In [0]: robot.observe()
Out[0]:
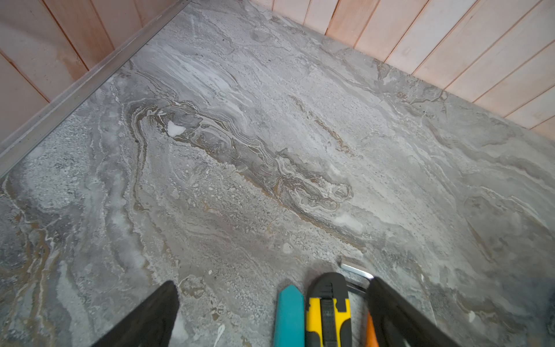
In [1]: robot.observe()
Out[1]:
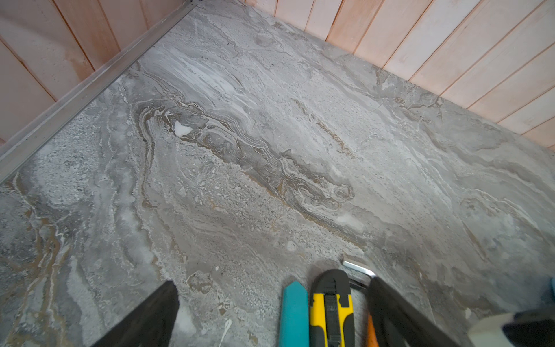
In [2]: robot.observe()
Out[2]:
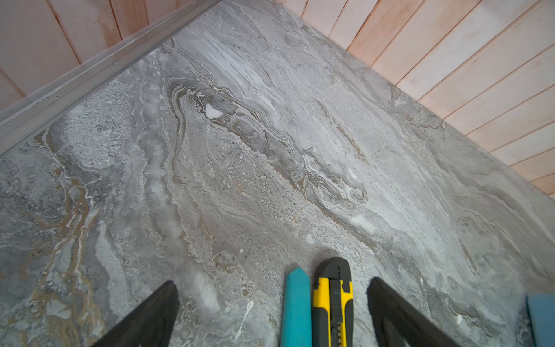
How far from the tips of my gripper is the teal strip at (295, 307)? 10.4 centimetres
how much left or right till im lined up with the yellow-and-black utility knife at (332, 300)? right by 5.8 centimetres
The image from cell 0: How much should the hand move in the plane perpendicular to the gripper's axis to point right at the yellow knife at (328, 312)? right by 5.2 centimetres; down by 8.8 centimetres
